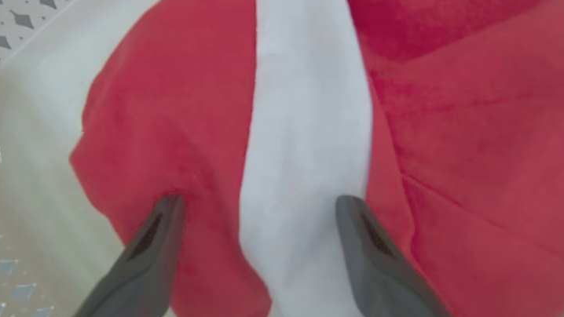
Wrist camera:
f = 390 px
Give the depth of the spot at pixel (55,107) relative to the camera. (in inches) Estimated at 7.8 inches.
Range to the spot at pixel (31,175) (inches)? 7.4 inches, roughly.
How much distance lies between the spot at pixel (22,260) and the spot at pixel (106,28), point to point (inches)? I'd say 4.9 inches.
